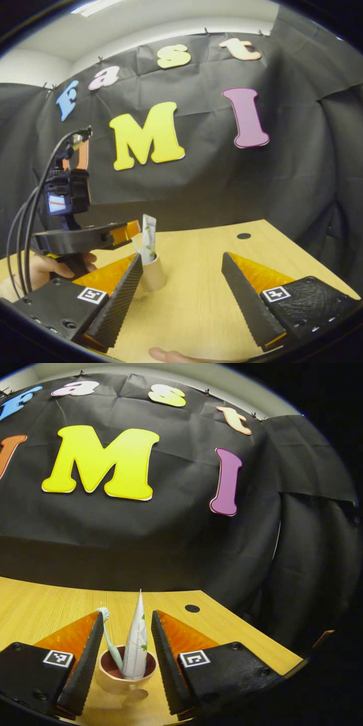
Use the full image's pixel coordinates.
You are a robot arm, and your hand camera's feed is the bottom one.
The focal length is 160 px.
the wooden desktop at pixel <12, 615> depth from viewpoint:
16 cm
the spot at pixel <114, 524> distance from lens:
42 cm
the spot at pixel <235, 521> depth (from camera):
61 cm
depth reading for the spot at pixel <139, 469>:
42 cm
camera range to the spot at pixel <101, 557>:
42 cm
